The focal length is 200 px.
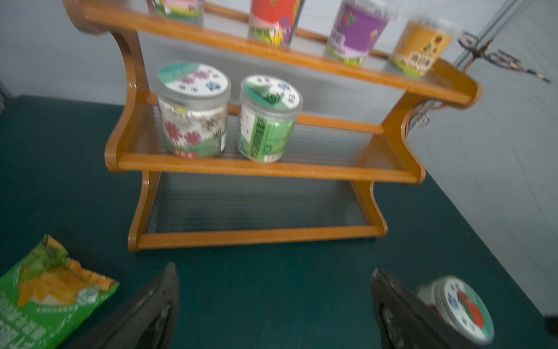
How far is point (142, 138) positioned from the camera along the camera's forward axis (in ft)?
0.866

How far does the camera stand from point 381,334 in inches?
3.56

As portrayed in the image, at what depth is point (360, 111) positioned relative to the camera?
69.2 centimetres

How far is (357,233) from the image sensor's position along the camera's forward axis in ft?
1.354

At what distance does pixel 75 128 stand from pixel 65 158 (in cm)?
8.2

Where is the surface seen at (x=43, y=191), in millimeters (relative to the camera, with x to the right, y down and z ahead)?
(-395, 37, 332)

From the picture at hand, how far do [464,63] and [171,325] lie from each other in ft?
2.974

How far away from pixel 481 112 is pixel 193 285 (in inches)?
33.58

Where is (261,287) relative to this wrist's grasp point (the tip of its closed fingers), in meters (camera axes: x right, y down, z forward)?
(-0.023, 0.137, 0.234)

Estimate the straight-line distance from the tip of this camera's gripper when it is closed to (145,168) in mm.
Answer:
217

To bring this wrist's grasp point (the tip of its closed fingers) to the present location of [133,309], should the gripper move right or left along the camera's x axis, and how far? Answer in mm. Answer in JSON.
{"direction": "left", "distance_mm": 50}

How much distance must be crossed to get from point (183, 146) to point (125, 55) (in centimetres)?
13.0

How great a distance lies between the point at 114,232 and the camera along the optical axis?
322mm

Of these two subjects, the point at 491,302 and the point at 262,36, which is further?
the point at 491,302

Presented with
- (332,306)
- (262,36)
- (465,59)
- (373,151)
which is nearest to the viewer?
(262,36)

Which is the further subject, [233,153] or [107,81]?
[107,81]

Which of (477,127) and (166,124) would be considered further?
(477,127)

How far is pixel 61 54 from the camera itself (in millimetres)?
416

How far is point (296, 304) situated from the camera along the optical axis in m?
0.327

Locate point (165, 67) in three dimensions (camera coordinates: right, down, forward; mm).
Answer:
(-126, -109, 224)

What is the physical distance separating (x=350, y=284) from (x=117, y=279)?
0.385 m

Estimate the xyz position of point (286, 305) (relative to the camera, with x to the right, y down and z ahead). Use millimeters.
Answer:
(18, 212, 322)

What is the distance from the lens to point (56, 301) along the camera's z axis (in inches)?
8.95

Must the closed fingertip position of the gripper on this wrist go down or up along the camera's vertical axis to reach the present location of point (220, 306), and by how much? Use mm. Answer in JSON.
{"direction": "down", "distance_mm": 147}

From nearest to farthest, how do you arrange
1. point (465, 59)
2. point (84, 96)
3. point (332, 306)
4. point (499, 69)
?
point (332, 306), point (84, 96), point (499, 69), point (465, 59)

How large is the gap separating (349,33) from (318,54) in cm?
3.9

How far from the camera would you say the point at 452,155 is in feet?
2.105
